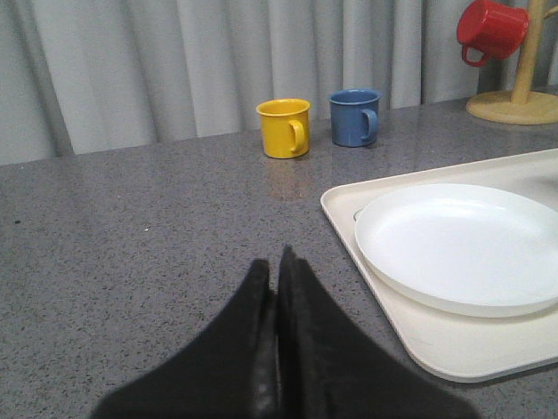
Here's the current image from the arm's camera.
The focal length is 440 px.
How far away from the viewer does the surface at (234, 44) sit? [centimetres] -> 70.0 cm
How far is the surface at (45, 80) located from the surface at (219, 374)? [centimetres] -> 73.7 cm
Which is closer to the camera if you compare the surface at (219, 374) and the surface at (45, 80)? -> The surface at (219, 374)
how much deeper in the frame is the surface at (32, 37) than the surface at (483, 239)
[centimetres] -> 23.7 cm
